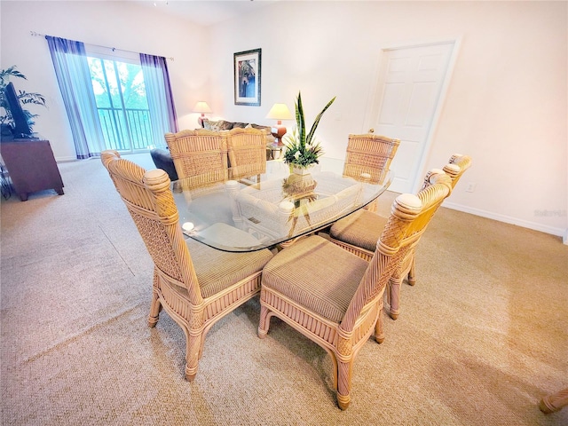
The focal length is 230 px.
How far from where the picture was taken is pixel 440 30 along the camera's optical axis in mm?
2729

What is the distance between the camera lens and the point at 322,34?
363 centimetres

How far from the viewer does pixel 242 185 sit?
186 centimetres

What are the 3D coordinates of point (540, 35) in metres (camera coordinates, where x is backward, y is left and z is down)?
(-2.31, -2.62, -1.81)

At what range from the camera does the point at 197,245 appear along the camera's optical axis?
1.25 m

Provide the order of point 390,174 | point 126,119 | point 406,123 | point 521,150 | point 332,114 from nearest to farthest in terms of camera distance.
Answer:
point 390,174 → point 521,150 → point 406,123 → point 332,114 → point 126,119

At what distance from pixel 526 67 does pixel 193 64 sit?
6.13 metres

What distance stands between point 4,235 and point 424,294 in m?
3.61

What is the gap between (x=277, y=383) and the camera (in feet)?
3.51

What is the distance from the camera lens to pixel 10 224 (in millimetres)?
2227

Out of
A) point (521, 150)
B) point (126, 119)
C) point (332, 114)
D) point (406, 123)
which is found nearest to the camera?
point (521, 150)

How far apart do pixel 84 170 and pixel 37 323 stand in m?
3.63

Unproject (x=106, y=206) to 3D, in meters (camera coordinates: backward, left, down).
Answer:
(-2.74, 2.15, -0.08)

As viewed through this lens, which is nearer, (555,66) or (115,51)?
(555,66)

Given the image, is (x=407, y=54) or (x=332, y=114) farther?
(x=332, y=114)

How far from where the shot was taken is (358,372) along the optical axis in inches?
44.7

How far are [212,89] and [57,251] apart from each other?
541cm

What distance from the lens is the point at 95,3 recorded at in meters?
4.04

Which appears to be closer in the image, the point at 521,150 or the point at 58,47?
the point at 521,150

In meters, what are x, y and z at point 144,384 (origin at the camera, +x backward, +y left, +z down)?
(-1.04, 0.65, 0.79)

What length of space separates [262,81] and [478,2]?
3.46 m

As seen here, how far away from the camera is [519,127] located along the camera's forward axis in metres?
2.58

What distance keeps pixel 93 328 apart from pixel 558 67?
454 centimetres
